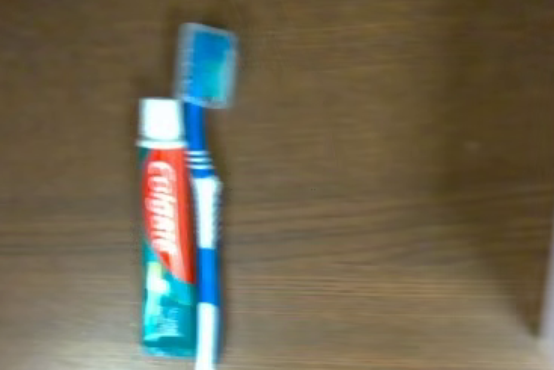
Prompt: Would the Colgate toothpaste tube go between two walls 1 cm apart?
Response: No

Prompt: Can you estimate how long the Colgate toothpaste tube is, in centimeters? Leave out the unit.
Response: 13.9

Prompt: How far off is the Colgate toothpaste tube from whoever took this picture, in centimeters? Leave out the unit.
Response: 24.9

